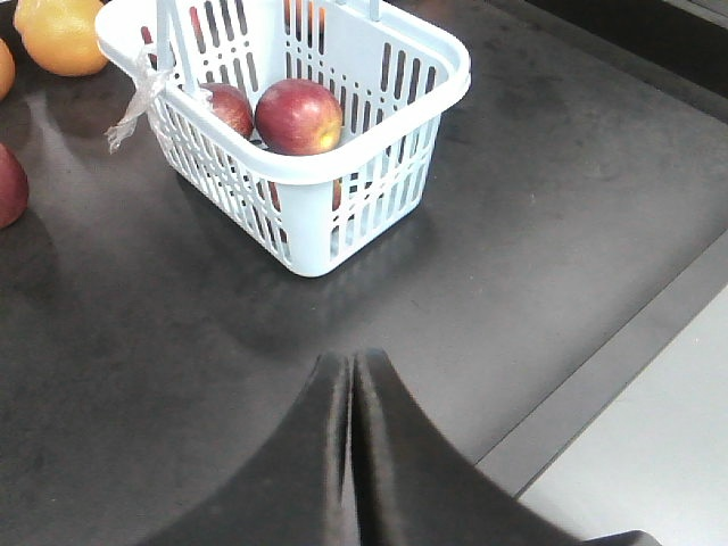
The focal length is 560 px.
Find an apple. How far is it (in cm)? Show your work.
Pixel: (299, 116)
Edge pixels: (255, 117), (342, 117)
Size in the image = 342 - 255 = 87 px
Physical size ~ 8.1 cm
Distance from the camera = focal length * physical size / size in the image = 560 * 8.1 / 87 = 52.1 cm
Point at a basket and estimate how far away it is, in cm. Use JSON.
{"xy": [395, 71], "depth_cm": 47.1}
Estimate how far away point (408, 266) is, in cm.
47.6
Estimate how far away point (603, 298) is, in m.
0.458
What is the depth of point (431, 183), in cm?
53.9
